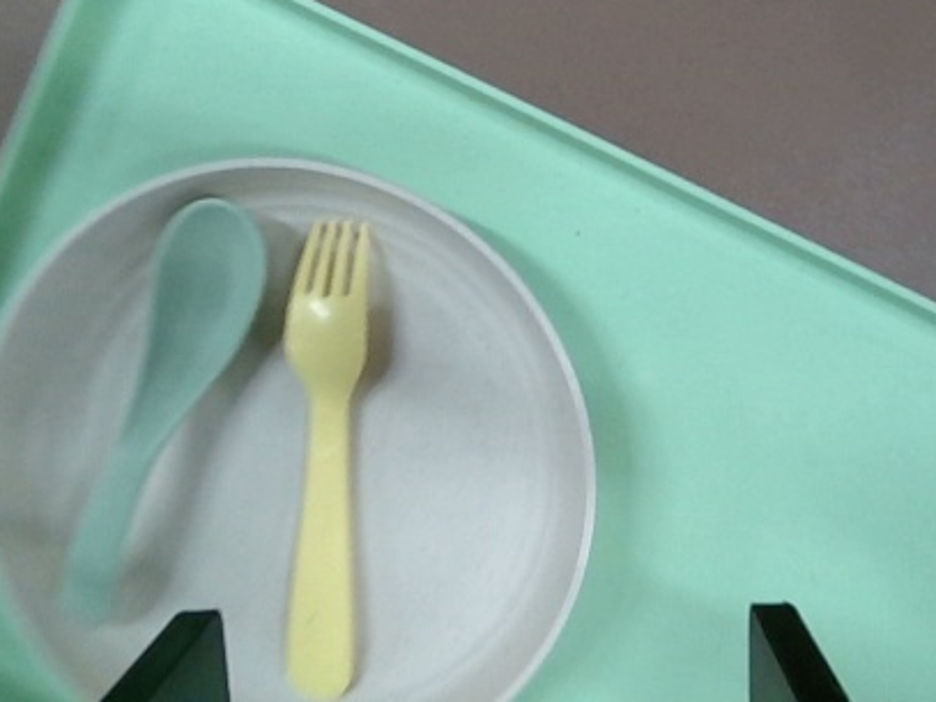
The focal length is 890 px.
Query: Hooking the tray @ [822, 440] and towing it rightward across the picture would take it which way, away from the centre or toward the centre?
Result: away from the centre
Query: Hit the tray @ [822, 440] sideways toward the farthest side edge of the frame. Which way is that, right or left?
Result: left
